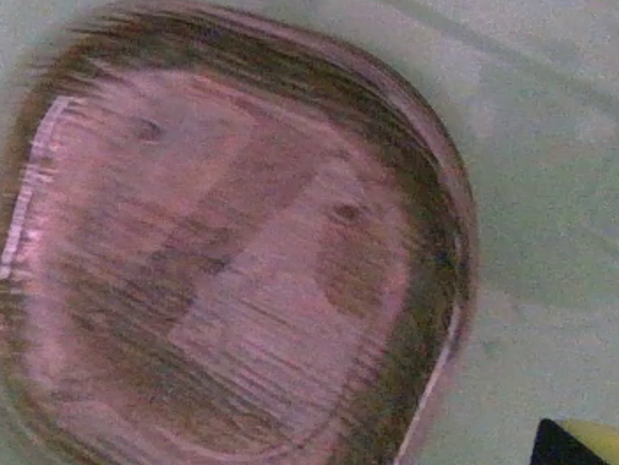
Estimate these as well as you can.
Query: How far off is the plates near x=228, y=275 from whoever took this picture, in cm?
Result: Approximately 21.3 cm
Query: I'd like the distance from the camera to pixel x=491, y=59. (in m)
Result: Approximately 0.196 m
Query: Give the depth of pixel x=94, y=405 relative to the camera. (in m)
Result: Approximately 0.226 m
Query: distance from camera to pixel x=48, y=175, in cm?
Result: Approximately 21.3 cm
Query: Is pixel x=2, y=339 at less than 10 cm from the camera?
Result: No
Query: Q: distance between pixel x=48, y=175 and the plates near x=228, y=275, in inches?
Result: Approximately 2.6 in
